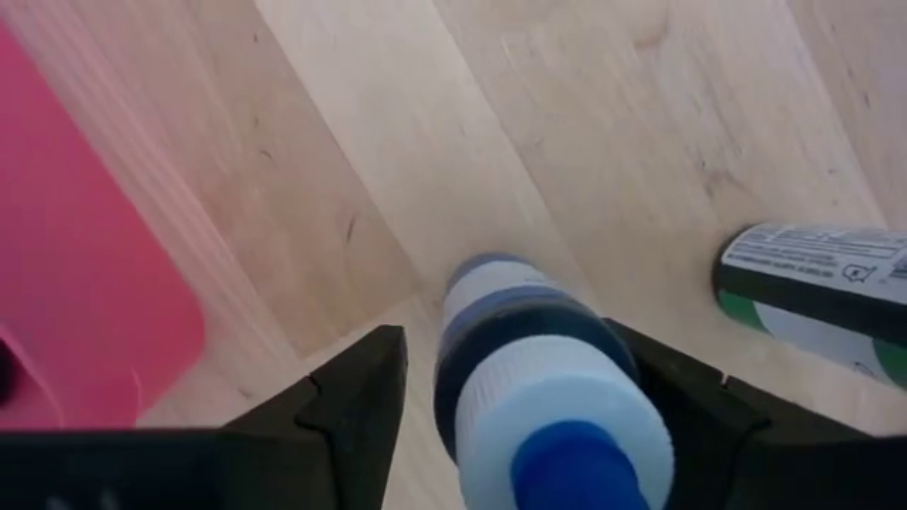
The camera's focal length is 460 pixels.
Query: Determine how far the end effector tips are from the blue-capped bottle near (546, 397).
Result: 5.4 centimeters.
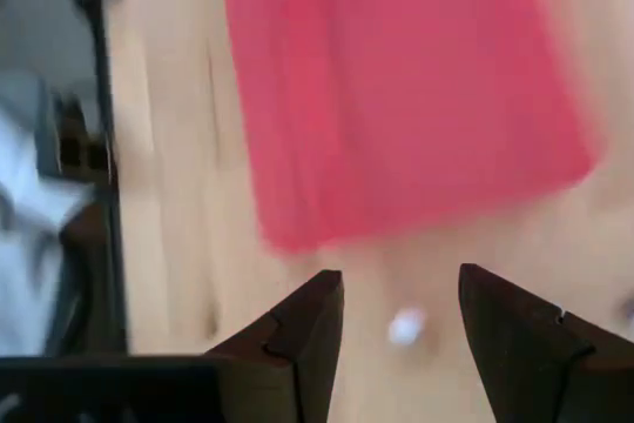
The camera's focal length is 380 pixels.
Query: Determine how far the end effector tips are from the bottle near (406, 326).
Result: 15.6 centimeters.
